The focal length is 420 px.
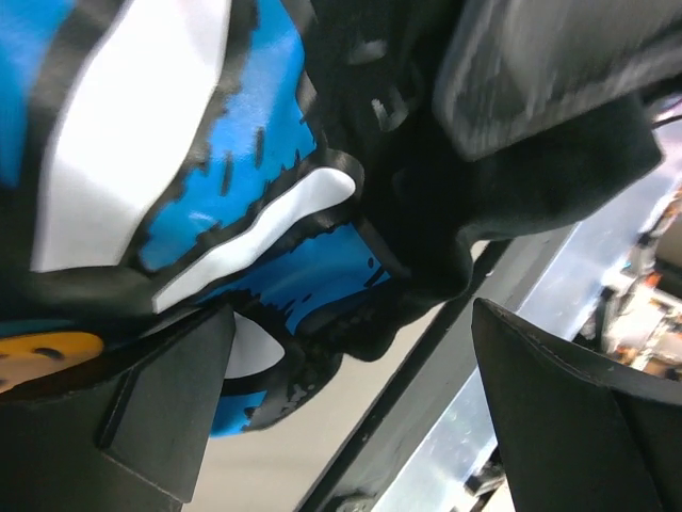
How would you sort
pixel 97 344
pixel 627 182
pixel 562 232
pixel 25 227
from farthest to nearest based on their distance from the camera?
pixel 562 232
pixel 627 182
pixel 97 344
pixel 25 227

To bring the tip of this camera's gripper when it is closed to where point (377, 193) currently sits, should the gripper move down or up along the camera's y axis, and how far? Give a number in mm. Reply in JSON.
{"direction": "up", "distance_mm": 43}

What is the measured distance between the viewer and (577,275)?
57.0cm

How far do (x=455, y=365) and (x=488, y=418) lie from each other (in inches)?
10.98

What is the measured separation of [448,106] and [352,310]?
10.7 centimetres

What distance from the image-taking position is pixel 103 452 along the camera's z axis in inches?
2.92

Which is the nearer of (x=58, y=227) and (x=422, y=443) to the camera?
(x=58, y=227)

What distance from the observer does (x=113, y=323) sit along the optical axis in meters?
0.09

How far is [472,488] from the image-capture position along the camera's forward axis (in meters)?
0.74

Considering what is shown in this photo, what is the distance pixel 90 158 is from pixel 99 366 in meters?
0.05

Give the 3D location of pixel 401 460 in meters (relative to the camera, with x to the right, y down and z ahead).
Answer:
(0.056, 0.207, 0.421)

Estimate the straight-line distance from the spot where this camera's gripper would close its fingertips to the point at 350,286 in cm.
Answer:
1.3

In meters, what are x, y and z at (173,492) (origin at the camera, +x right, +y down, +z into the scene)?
(-0.043, 0.058, 0.102)

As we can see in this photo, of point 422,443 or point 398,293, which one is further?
point 422,443

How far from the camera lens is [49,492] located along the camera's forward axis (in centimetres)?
6.5

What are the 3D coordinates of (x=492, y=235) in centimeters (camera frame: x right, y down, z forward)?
(5.5, -0.8, 15.5)

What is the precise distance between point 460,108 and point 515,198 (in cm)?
9.2

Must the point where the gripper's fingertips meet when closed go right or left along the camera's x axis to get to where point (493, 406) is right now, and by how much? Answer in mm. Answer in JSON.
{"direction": "right", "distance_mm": 44}

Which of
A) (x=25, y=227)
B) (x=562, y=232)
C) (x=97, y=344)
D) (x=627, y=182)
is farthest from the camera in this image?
(x=562, y=232)

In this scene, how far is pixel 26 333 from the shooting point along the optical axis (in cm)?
7.7

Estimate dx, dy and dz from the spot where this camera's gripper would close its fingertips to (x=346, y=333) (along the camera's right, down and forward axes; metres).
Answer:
(-0.001, 0.010, 0.009)

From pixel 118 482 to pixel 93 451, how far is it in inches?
0.50

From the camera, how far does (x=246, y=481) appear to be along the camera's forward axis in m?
0.25

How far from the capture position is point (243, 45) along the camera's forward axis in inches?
3.12

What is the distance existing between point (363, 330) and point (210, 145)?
0.10m

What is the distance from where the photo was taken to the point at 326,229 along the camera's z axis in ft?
0.50
